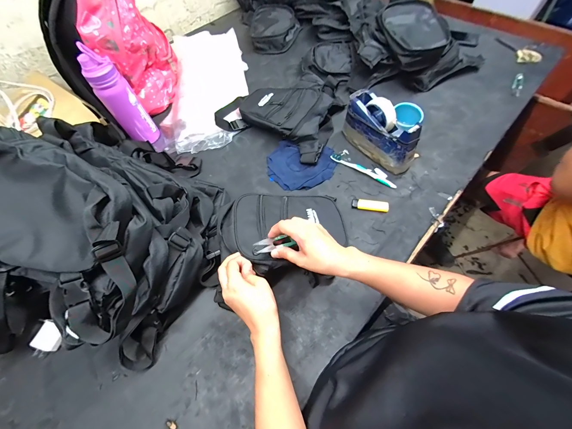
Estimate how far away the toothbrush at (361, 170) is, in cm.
61.3
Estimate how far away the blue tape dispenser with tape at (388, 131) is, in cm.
60.1
